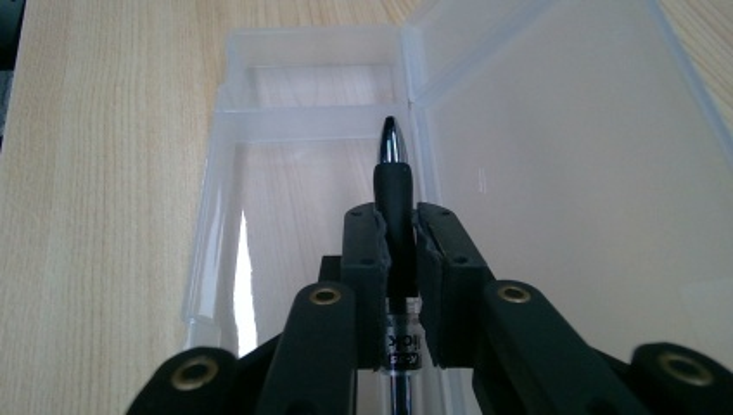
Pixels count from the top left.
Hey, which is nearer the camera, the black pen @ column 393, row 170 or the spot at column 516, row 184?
black pen @ column 393, row 170
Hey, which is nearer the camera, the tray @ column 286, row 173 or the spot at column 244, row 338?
spot at column 244, row 338
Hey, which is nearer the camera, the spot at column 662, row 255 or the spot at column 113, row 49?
spot at column 662, row 255
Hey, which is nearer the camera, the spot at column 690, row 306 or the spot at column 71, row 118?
spot at column 690, row 306
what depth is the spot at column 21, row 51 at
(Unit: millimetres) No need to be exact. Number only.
174
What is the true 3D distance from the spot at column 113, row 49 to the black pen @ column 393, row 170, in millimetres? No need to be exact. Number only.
161
